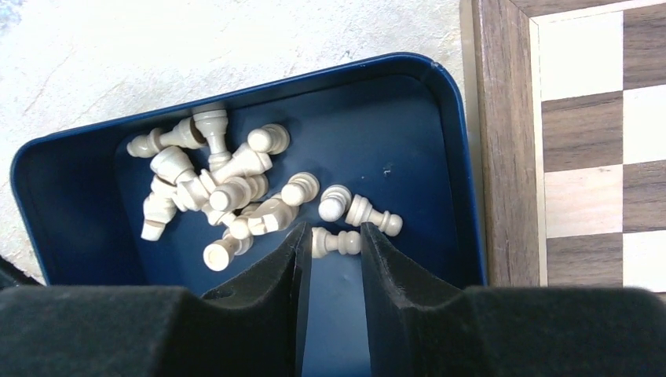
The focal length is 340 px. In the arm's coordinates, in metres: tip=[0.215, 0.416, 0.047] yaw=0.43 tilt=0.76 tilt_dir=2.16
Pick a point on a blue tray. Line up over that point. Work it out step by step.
Blue tray: pixel (368, 113)
Where the gripper would land: (338, 223)
Error right in the picture ≈ 0.012 m
Error up in the picture ≈ 0.052 m
Picture right, in the arm's axes = (cos(yaw), sin(yaw)) = (cos(0.43), sin(0.43)) = (0.909, 0.417)
Picture up, in the arm's axes = (-sin(yaw), cos(yaw)) = (-0.417, 0.909)
Move = error right · picture right + error up · picture up = 0.012 · (0.909, 0.417) + 0.052 · (-0.417, 0.909) = (-0.011, 0.052) m
New position = tip + move = (0.215, 0.416) + (-0.011, 0.052) = (0.204, 0.468) m
Length of the move = √((-0.011)² + 0.052²) = 0.053 m
Lined up before moving (within 0.02 m)? 0.053 ≥ 0.02, so no
